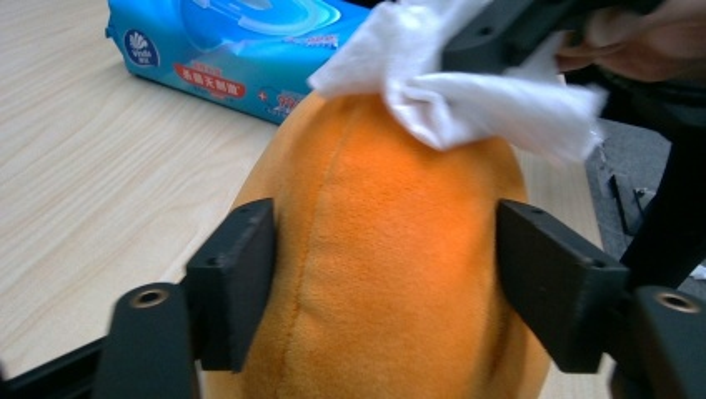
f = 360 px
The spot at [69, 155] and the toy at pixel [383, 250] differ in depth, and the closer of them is the toy at pixel [383, 250].
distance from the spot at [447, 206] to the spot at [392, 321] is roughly 0.035 metres
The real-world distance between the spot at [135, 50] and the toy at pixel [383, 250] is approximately 0.283 metres.
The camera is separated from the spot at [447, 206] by 0.096 metres.
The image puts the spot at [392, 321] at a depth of 0.076 metres.
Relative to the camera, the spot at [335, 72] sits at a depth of 0.104 metres.
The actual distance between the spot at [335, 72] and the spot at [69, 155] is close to 0.219 metres.
